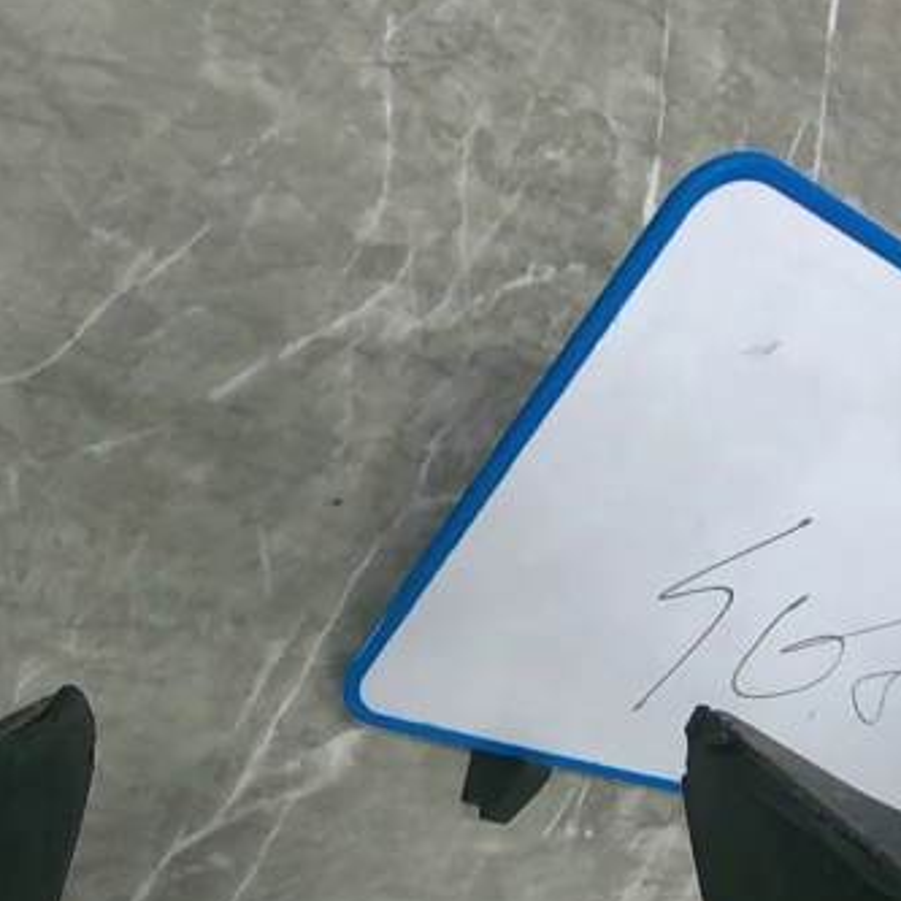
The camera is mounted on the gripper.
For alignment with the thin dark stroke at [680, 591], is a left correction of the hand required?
no

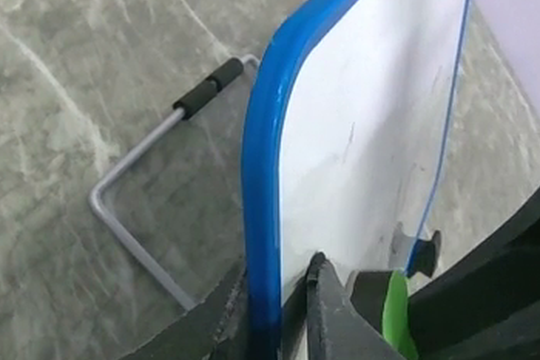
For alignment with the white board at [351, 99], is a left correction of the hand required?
no

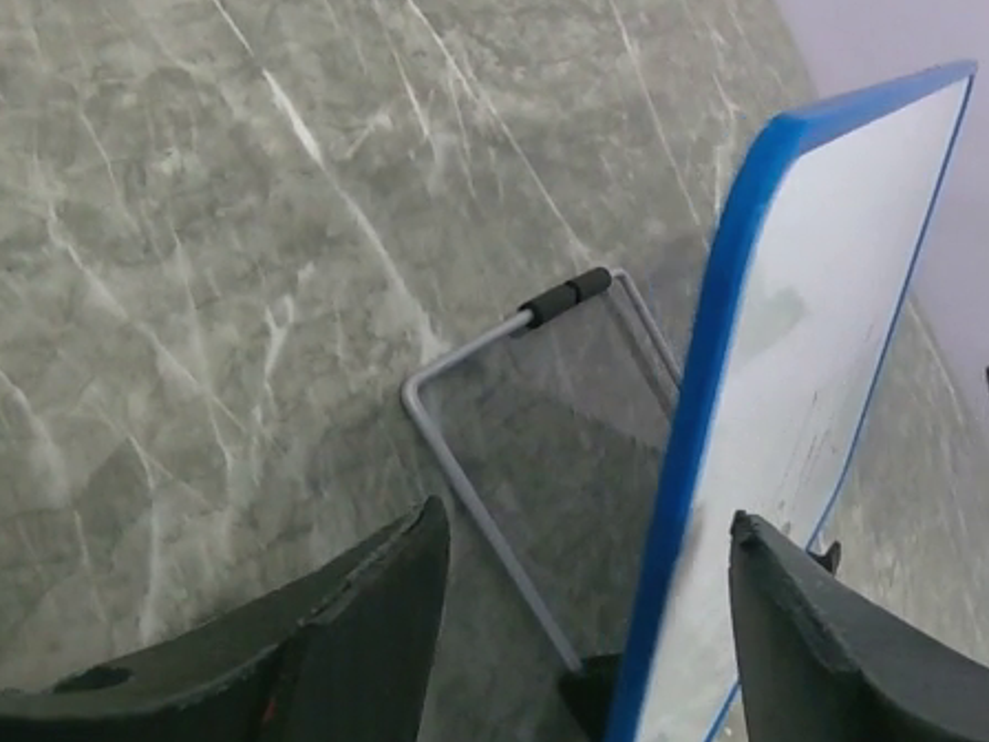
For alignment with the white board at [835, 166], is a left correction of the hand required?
no

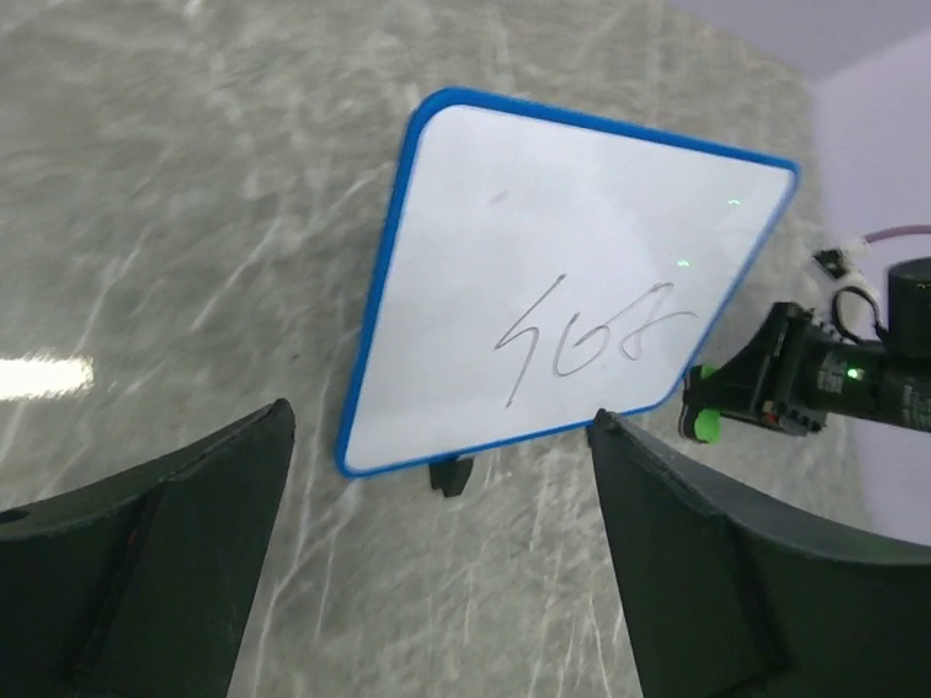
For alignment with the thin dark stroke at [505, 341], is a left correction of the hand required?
no

